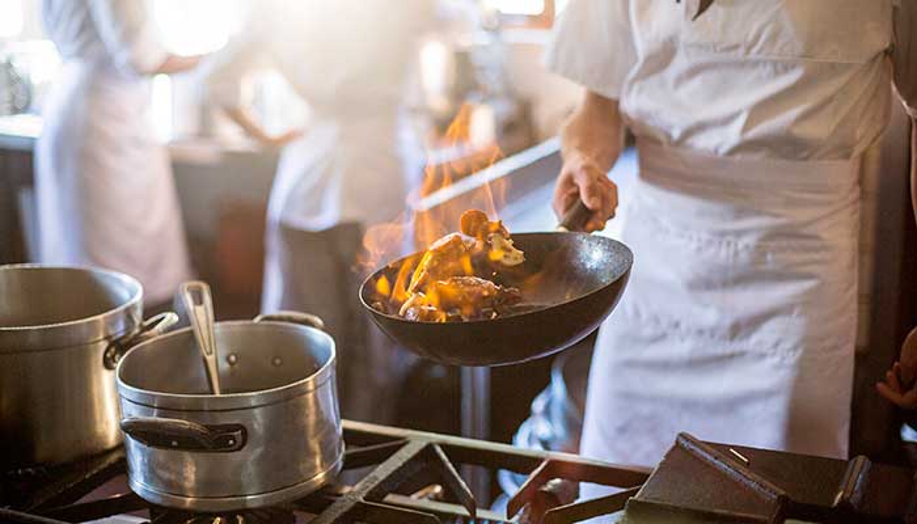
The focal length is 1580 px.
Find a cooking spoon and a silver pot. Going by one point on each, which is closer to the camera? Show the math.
Cooking spoon: pixel (203, 326), depth ≈ 184.1 cm
Silver pot: pixel (237, 421), depth ≈ 165.3 cm
Comparison: 165.3 < 184.1
Closer: silver pot
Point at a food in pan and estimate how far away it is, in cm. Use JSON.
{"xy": [464, 274], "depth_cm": 183.5}
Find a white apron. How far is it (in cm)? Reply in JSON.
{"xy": [731, 308], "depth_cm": 222.1}
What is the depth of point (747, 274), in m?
2.20
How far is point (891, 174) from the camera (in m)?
2.78
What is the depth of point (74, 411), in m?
1.85
